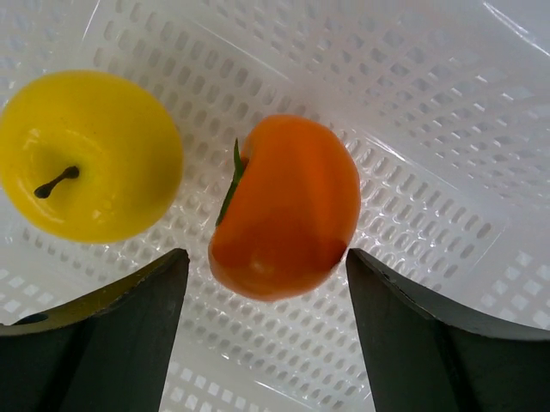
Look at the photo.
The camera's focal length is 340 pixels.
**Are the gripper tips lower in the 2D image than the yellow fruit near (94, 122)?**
yes

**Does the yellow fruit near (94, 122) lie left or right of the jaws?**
left

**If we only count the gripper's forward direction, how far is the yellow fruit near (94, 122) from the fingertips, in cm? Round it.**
3 cm

